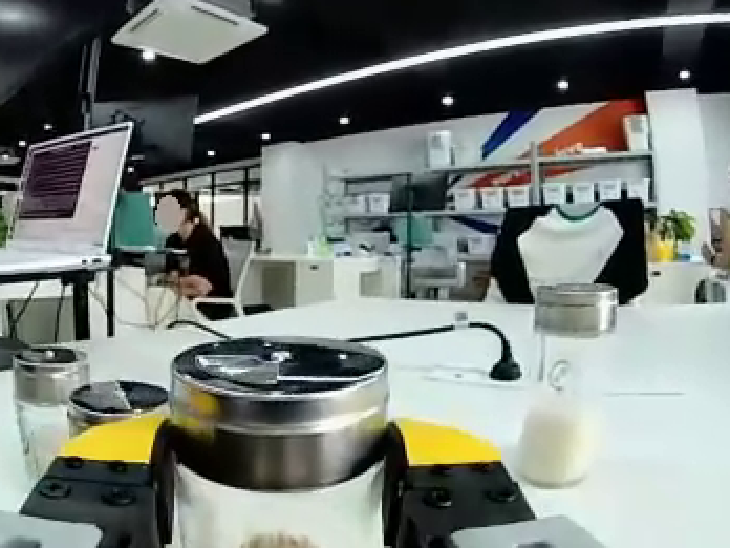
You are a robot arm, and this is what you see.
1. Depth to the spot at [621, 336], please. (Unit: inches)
24.0
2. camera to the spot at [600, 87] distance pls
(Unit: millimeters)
4392
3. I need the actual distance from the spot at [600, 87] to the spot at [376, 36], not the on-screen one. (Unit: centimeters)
277.3
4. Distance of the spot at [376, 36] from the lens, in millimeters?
3917
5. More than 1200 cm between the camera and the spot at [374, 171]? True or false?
False.
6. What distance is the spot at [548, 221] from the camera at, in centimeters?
114.9
